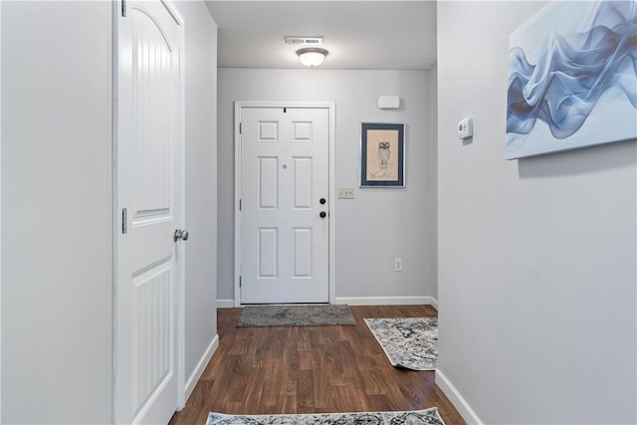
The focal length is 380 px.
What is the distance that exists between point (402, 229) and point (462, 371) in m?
2.11

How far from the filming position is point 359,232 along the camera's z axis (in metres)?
3.83

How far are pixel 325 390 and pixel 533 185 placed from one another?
1.51 m

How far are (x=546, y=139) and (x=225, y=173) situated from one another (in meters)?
3.07

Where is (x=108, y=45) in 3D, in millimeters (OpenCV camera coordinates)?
(-668, -533, 1201)

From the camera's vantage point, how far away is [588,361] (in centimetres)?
103

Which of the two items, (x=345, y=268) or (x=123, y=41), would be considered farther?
(x=345, y=268)

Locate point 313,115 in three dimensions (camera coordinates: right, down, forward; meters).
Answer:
(-0.06, -0.97, 3.80)

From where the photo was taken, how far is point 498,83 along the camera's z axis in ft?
4.96

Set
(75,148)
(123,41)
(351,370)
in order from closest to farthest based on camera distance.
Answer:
(75,148) → (123,41) → (351,370)

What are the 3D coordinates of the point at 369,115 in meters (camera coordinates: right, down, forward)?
(0.52, -0.98, 3.82)

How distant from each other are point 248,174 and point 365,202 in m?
1.22

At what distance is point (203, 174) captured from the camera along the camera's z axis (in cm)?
236

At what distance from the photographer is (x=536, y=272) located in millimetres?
1250

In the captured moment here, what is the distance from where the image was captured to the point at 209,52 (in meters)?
2.55

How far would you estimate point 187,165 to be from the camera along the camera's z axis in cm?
201

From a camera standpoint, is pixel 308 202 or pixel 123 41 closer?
pixel 123 41

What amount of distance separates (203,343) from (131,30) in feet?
5.86

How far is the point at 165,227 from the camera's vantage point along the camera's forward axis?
170cm

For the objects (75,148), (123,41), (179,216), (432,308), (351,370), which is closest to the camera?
(75,148)

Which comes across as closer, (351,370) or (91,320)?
(91,320)

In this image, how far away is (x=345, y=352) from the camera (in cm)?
262

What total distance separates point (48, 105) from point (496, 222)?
153 centimetres
